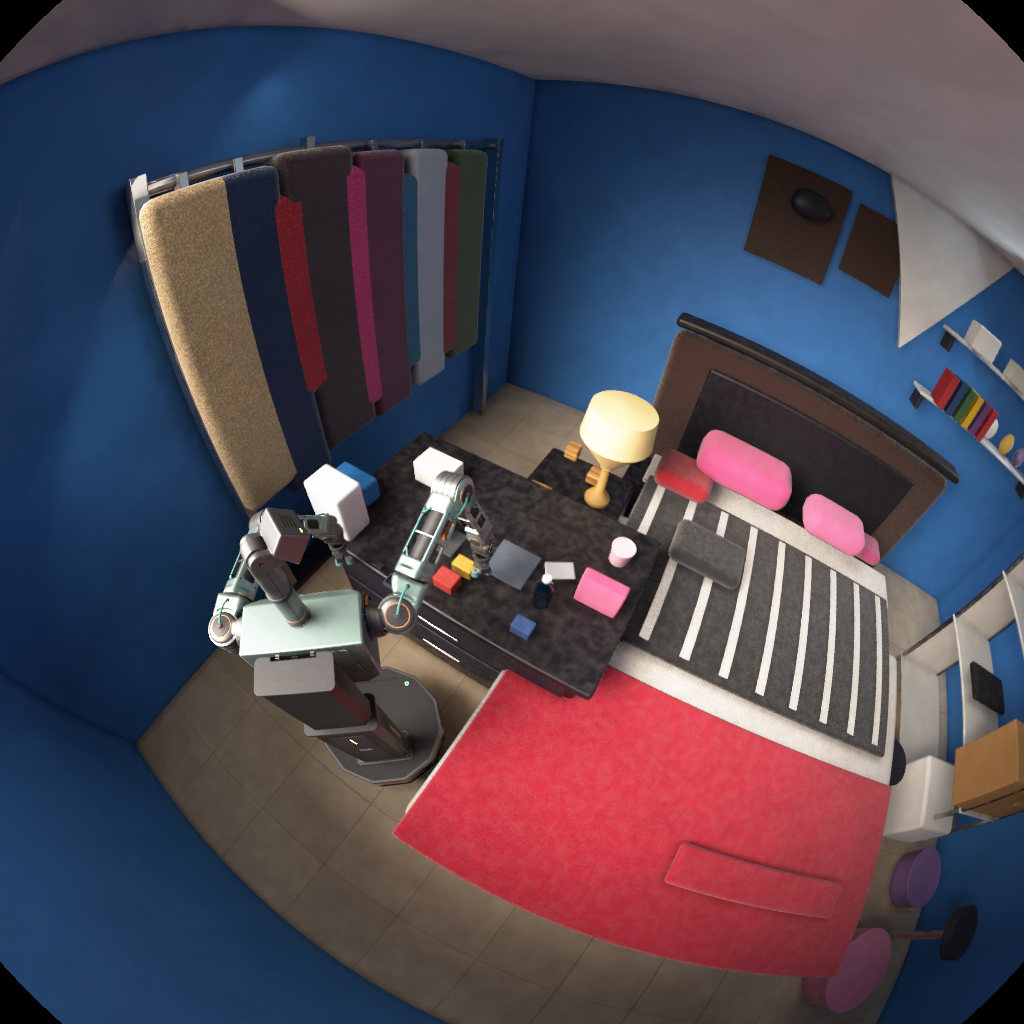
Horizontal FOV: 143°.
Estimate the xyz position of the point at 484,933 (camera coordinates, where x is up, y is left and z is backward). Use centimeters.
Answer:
(-189.9, 12.4, -114.8)

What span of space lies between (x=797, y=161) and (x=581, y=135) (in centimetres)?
149.7

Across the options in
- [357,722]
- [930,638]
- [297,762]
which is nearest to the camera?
[357,722]

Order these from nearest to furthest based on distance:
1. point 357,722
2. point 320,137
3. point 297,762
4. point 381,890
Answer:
point 357,722 → point 320,137 → point 381,890 → point 297,762

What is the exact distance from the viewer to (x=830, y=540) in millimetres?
1912

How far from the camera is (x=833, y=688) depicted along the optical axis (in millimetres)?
1492

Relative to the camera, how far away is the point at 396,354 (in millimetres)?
2101

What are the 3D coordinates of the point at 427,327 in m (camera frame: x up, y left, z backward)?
(1.084, 0.497, -2.216)

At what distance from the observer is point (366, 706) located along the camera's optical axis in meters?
1.007

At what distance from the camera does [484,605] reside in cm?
151.5

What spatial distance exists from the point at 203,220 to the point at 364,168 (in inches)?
29.77

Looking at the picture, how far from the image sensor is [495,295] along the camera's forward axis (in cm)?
299.9

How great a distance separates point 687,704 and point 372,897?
5.581 feet

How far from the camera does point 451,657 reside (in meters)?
1.847

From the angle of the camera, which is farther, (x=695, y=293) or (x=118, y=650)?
(x=695, y=293)

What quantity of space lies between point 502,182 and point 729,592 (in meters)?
3.027

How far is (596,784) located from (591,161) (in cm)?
363.0

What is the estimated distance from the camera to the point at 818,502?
6.474 ft

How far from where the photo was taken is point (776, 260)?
1.964 meters

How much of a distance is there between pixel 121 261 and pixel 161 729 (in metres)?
2.339

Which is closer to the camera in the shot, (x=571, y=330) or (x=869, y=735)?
(x=869, y=735)

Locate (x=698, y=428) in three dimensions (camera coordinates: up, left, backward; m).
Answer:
(0.576, -1.288, -2.599)

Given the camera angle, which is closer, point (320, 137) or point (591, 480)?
point (320, 137)
